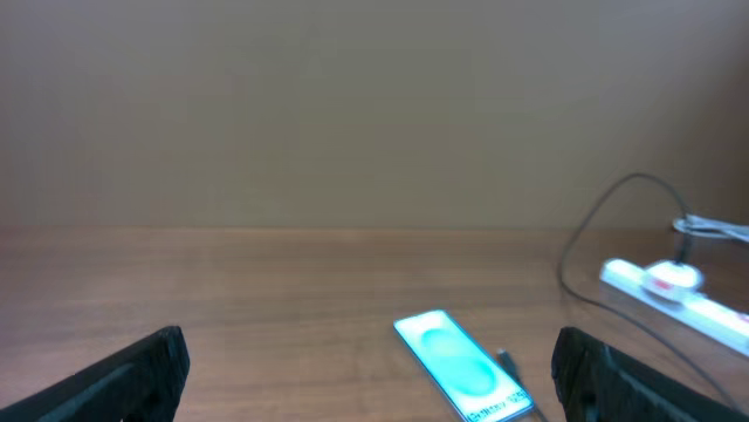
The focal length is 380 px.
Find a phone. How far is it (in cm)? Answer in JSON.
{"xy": [487, 397], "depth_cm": 33.8}
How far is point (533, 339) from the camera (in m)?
0.429
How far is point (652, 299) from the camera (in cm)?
51.2
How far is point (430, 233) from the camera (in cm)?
66.6
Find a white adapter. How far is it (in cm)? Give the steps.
Location: (664, 285)
Edge pixels: (672, 317), (697, 269)
Size in the image = sqrt((697 - 672)**2 + (317 - 269)**2) = 54 px
True size ~ 7.0 cm
Depth = focal length * true size / size in the image = 380 * 7.0 / 54 = 49.3 cm
